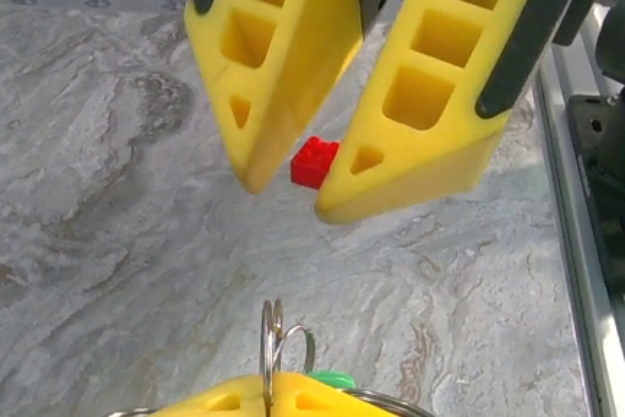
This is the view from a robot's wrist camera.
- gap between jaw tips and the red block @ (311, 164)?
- 12.4in
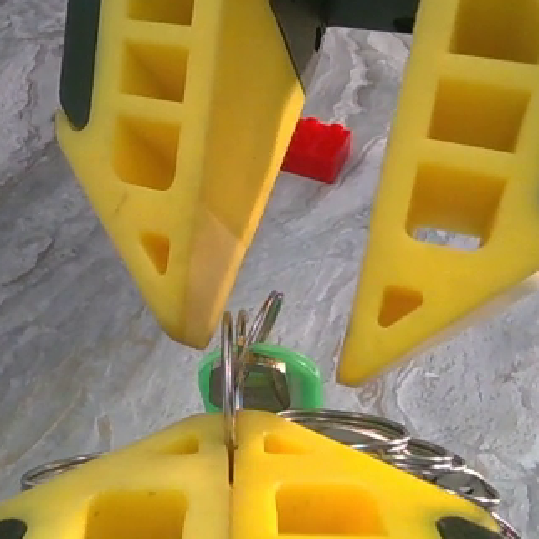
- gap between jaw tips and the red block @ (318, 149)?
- 12.3in
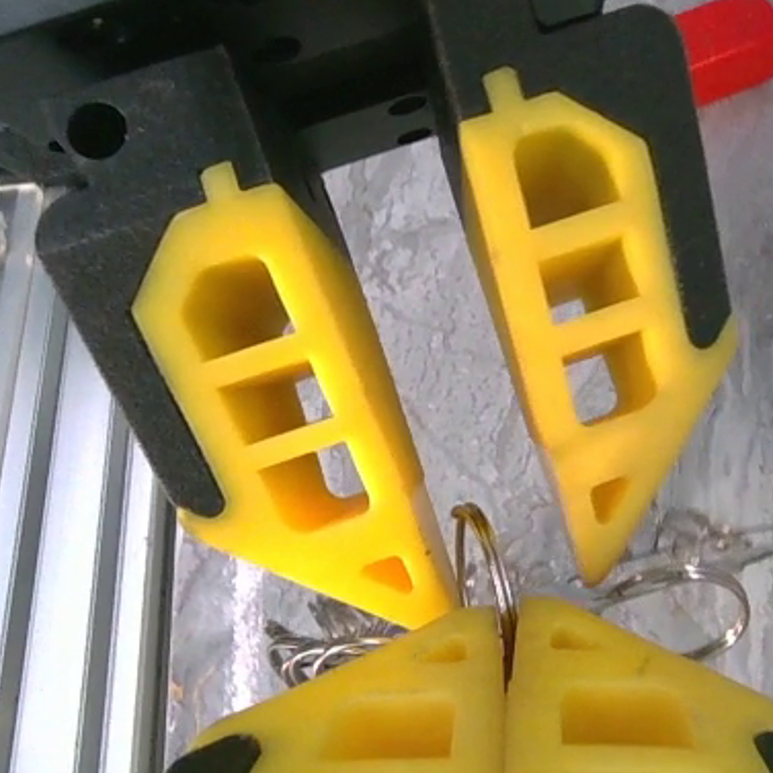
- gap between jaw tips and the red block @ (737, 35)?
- 11.7in
